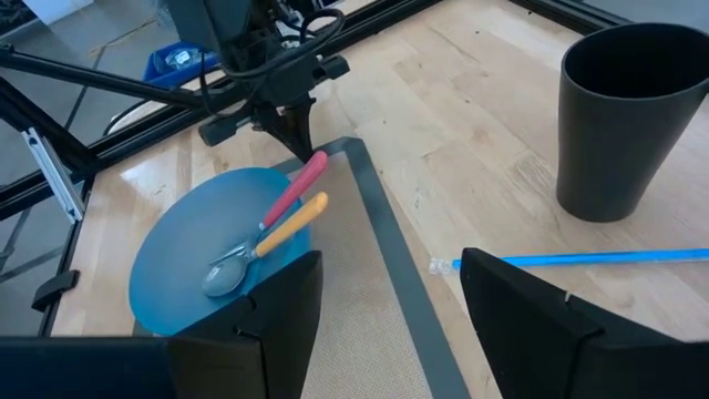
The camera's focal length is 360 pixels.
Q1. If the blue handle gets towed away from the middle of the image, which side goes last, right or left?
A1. Left

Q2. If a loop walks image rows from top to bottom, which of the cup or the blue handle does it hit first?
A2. The cup

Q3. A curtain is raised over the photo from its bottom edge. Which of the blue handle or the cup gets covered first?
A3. The blue handle

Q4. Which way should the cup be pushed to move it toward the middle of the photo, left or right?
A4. Left

